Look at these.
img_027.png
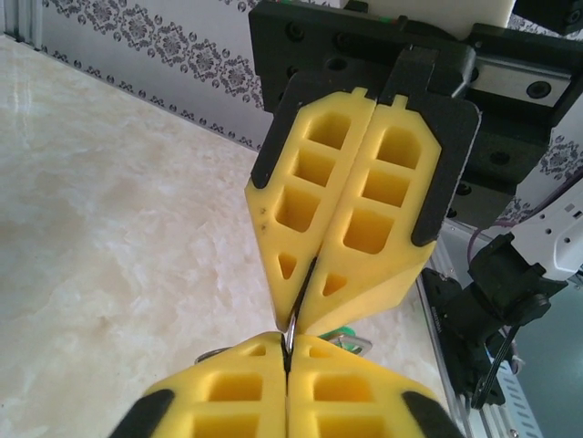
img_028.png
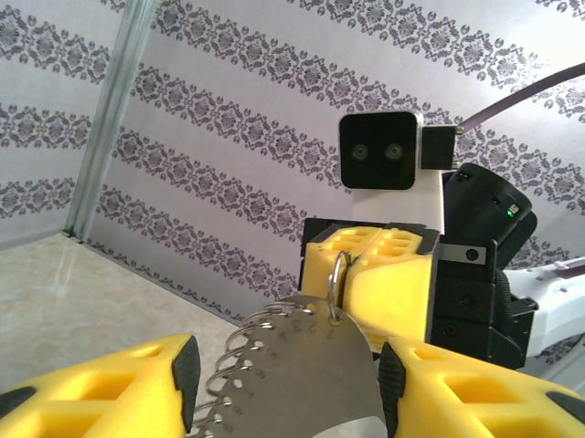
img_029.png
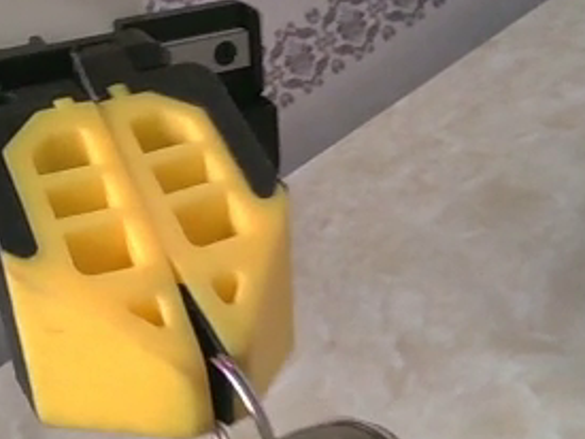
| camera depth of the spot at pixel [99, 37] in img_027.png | 60.8 centimeters. |
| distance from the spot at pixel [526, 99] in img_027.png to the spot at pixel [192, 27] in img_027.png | 59.5 centimeters. |
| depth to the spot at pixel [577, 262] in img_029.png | 51.9 centimeters. |
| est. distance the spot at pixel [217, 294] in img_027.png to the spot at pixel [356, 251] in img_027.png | 29.5 centimeters. |
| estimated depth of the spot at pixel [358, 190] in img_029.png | 69.9 centimeters. |
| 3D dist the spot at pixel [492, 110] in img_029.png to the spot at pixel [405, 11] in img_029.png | 17.4 centimeters. |
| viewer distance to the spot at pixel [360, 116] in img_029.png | 84.6 centimeters. |
